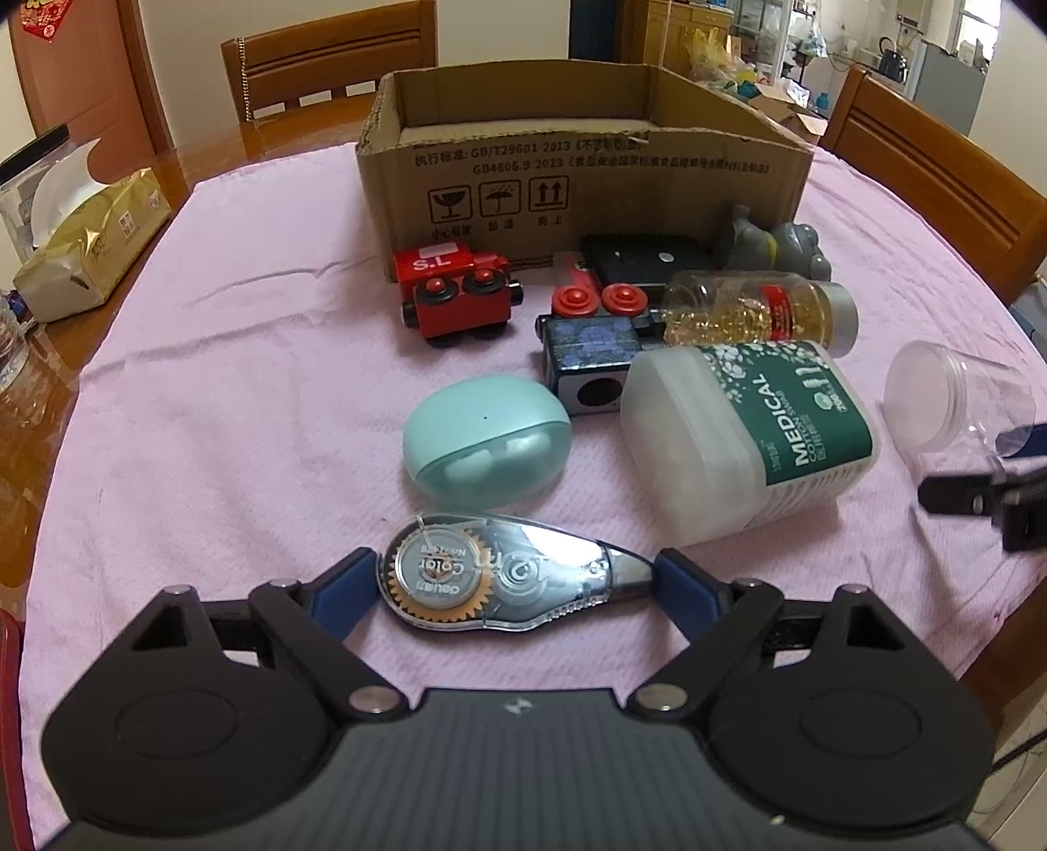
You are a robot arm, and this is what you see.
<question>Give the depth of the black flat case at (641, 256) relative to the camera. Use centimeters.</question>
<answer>22.5</answer>
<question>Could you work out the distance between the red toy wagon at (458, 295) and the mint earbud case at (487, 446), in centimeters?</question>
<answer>7.5</answer>
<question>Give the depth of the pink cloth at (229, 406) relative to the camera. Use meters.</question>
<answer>0.192</answer>
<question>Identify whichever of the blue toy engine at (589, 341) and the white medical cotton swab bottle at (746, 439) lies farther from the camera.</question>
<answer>blue toy engine</answer>
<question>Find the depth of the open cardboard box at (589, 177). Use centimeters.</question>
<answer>21.0</answer>
